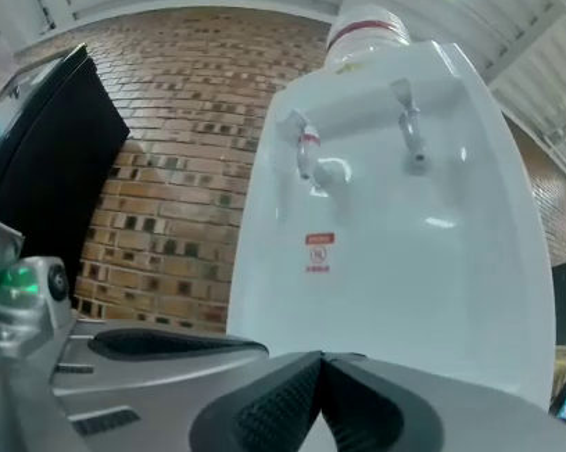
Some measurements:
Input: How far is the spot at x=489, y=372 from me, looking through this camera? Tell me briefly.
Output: The spot at x=489, y=372 appears at a camera distance of 8.8 centimeters.
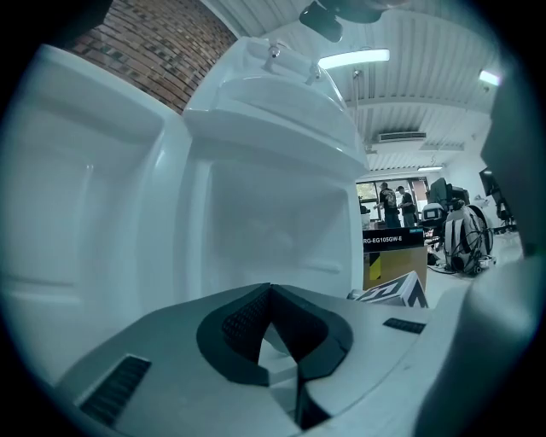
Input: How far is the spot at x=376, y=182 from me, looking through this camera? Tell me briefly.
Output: The spot at x=376, y=182 appears at a camera distance of 432.2 centimeters.
